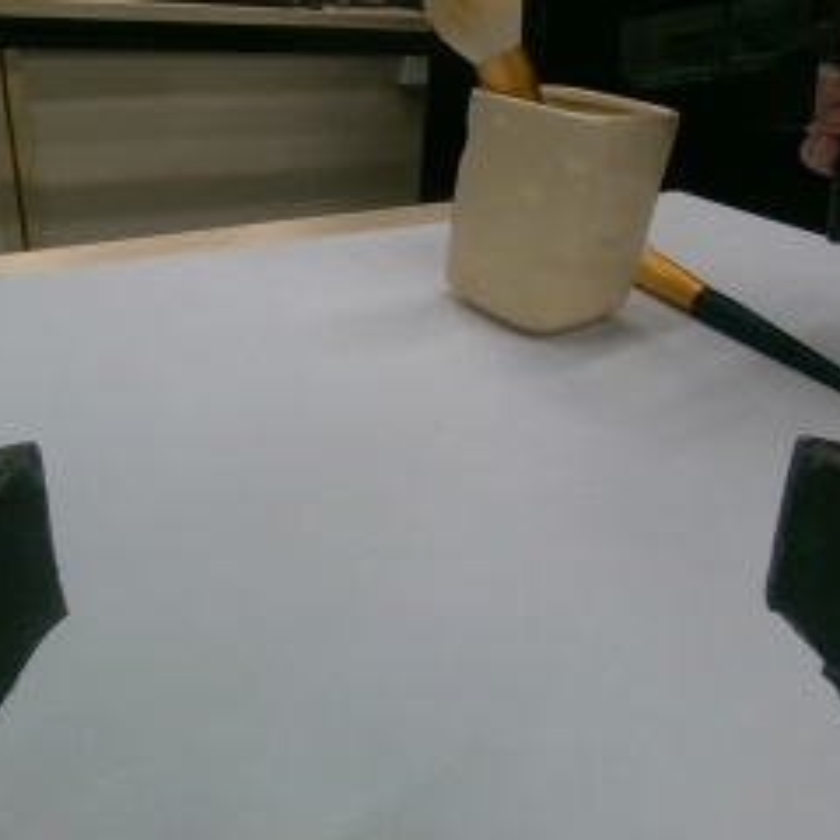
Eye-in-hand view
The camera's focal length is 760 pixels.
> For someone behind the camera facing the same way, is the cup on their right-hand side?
Yes.
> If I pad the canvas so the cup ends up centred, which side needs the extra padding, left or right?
Right.
